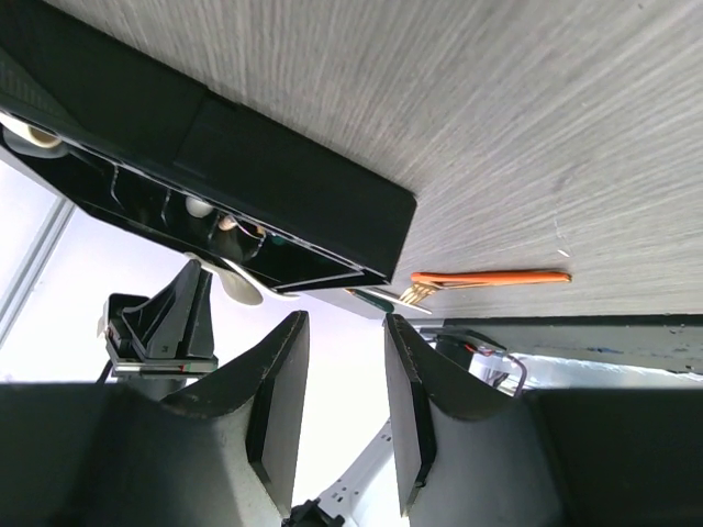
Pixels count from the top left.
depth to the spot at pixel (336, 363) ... 97 centimeters
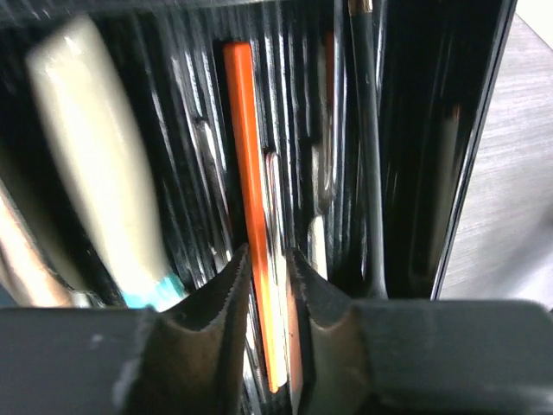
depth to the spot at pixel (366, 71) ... 12 centimeters
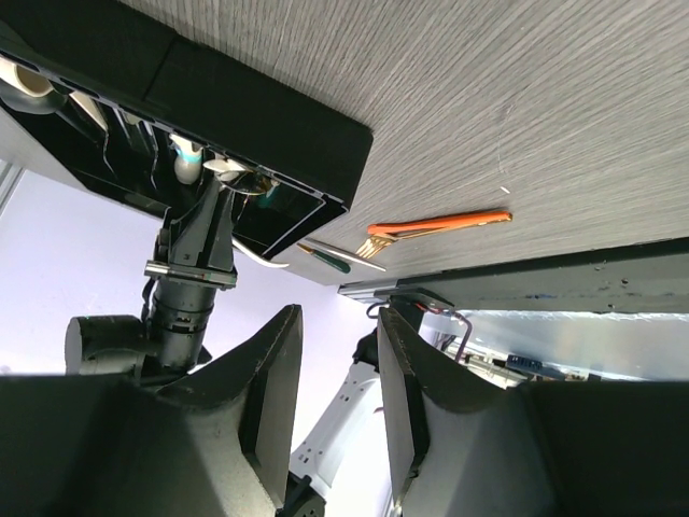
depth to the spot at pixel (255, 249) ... 49 centimeters
